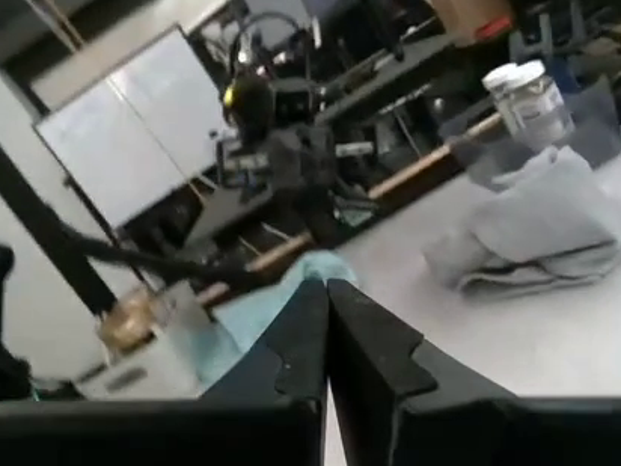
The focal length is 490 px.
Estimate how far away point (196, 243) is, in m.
1.167
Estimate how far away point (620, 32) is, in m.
3.026
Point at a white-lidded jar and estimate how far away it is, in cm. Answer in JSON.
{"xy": [547, 125], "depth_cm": 51.5}
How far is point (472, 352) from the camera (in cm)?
38.1
